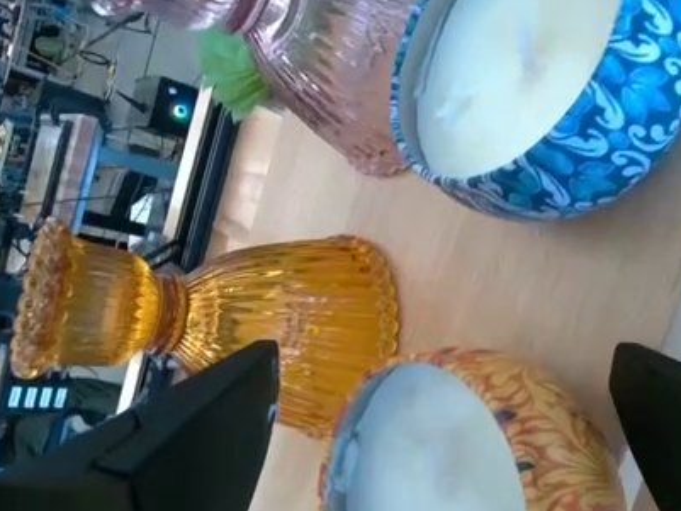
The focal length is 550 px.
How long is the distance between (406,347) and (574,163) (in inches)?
3.18

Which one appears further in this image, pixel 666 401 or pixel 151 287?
pixel 151 287

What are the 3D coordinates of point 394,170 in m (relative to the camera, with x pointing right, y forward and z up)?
(0.018, 0.177, 0.027)

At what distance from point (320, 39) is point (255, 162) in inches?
19.09

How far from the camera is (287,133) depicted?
0.24 metres

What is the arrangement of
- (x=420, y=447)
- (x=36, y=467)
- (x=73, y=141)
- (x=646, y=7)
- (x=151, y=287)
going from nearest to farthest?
1. (x=36, y=467)
2. (x=646, y=7)
3. (x=420, y=447)
4. (x=151, y=287)
5. (x=73, y=141)

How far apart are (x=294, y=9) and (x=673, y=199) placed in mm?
115

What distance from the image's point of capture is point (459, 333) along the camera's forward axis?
141 millimetres

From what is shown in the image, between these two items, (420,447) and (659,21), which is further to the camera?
(420,447)

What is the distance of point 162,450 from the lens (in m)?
0.07

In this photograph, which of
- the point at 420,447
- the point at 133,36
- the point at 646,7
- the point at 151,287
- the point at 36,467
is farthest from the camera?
the point at 133,36

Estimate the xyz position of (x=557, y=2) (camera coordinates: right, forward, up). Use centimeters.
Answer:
(3.8, 9.5, 4.5)

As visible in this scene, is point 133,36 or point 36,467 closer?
point 36,467

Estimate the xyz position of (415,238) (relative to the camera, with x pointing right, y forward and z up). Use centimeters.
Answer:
(2.3, 16.4, 0.5)

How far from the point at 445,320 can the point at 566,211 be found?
53 millimetres

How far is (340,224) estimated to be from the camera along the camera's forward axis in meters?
0.20

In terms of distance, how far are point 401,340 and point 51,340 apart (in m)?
0.09

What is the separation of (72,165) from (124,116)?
1.00m

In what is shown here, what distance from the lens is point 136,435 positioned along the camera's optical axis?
0.07 meters

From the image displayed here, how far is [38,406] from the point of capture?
6.476ft

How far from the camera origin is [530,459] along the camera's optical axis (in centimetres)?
7.9

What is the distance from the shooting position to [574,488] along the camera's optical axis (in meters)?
0.08

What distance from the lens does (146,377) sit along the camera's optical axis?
73.5 cm
